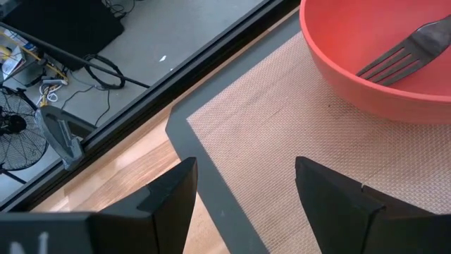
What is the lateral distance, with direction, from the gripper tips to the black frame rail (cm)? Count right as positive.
-2.7
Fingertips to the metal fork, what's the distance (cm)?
15.2
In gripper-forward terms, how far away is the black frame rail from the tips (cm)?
16.8
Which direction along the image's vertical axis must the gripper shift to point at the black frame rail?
up
